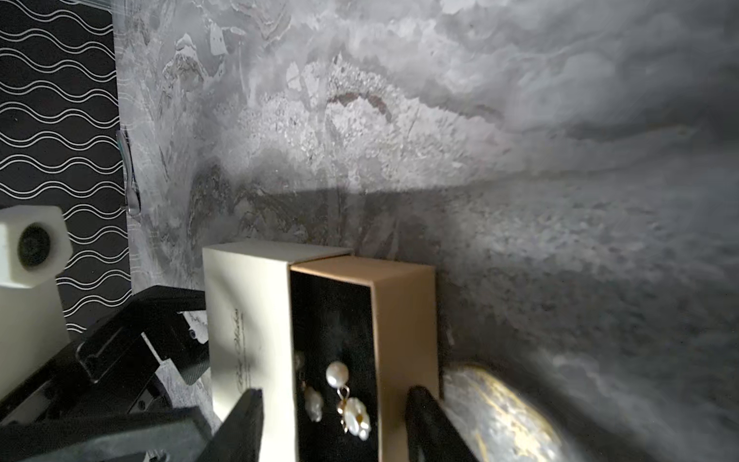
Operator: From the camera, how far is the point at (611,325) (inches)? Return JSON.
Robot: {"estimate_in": 3.3}
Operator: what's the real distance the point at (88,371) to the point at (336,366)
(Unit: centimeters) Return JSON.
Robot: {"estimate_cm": 13.7}
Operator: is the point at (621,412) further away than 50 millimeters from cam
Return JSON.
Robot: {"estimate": true}
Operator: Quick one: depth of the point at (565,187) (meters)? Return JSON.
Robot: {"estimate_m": 0.088}
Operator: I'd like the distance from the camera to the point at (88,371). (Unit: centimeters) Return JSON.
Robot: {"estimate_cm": 15.5}
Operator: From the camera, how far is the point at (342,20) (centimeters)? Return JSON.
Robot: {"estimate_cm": 13.7}
